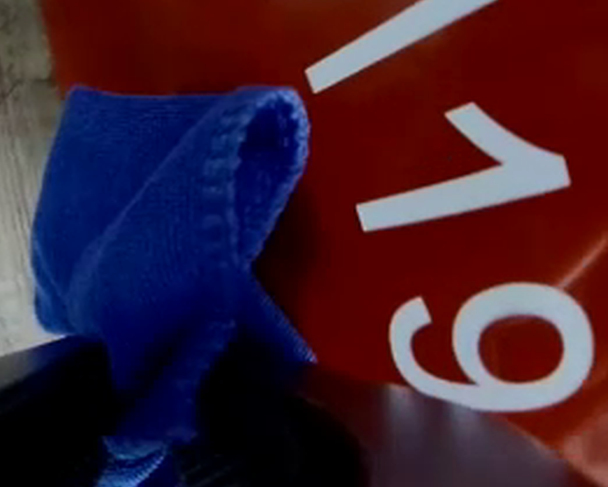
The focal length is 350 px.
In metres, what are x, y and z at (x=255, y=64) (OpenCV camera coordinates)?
(-0.008, -0.038, 0.070)

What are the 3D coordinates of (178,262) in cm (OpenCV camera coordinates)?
(-2.8, 0.5, 7.8)

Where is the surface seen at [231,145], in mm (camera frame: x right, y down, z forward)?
(-14, -20, 72)

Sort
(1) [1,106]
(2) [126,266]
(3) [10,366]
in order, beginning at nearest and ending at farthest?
(3) [10,366], (2) [126,266], (1) [1,106]

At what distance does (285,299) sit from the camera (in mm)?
86

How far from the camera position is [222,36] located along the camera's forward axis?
2.83 inches

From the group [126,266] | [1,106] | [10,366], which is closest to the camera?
[10,366]

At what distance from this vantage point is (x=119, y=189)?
0.270 ft

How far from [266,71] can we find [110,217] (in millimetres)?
55

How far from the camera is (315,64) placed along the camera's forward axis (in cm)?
6.3

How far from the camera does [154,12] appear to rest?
3.18 inches

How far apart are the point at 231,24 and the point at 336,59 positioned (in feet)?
0.09

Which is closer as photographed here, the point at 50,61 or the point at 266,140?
the point at 266,140

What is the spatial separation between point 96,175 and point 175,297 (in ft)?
0.13

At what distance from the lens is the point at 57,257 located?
0.288ft

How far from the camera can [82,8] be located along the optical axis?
0.10m

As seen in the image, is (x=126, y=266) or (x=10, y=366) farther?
(x=126, y=266)

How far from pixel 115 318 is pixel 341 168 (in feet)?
0.22

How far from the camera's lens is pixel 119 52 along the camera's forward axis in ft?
0.32

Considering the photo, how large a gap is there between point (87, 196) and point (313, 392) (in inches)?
2.91

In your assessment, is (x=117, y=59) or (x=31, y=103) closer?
(x=117, y=59)

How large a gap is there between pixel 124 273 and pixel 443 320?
69 mm

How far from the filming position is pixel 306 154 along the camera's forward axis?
85 millimetres
